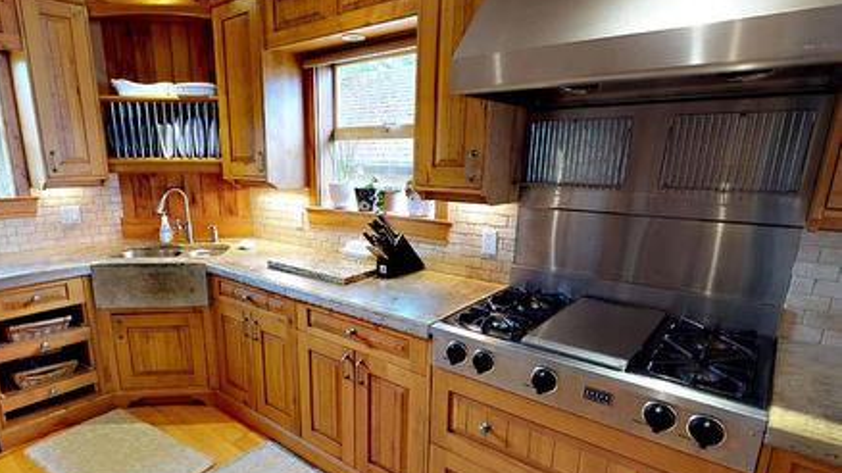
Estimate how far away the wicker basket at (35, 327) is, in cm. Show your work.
Opposite edges: (5, 334), (71, 322)
Real size: about 36.2 cm
Size in the image = sqrt((71 - 5)^2 + (334 - 322)^2) = 67 px
Focal length: about 470 px
Depth = focal length * real size / size in the image = 470 * 36.2 / 67 = 253.9 cm
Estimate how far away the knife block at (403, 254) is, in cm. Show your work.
Opposite edges: (376, 267), (425, 267)
Real size: about 24.3 cm
Size in the image = 425 - 376 = 49 px
Depth = focal length * real size / size in the image = 470 * 24.3 / 49 = 233.1 cm
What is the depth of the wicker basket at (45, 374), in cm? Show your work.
Opposite edges: (13, 382), (79, 366)
Real size: about 37.8 cm
Size in the image = sqrt((79 - 13)^2 + (382 - 366)^2) = 68 px
Depth = focal length * real size / size in the image = 470 * 37.8 / 68 = 261.3 cm
